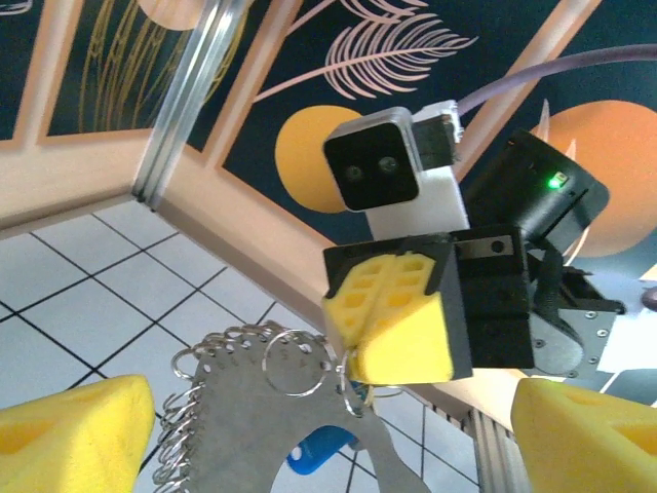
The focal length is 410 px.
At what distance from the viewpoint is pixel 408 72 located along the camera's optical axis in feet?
1.970

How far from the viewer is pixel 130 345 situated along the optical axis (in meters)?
0.458

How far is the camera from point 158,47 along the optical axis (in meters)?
0.570

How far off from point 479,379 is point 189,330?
518 millimetres

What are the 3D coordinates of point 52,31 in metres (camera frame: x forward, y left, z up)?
(0.413, 0.281, 0.223)

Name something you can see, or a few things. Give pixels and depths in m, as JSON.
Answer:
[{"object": "key", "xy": [318, 452], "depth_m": 0.156}]

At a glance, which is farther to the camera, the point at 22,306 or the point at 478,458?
the point at 478,458

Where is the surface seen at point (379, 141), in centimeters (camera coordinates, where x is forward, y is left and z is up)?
(19.0, -2.5, 5.0)

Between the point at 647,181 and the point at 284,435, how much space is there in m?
0.660

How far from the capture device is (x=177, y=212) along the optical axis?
767 mm

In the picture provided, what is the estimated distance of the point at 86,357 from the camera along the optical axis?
41.7 centimetres

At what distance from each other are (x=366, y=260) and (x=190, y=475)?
0.371ft

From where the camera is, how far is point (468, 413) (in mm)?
743

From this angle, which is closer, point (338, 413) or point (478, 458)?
point (338, 413)

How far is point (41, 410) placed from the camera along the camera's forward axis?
7.4 centimetres

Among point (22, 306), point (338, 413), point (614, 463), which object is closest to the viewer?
point (614, 463)

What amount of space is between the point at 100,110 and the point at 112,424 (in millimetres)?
579

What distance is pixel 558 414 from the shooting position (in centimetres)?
7.6
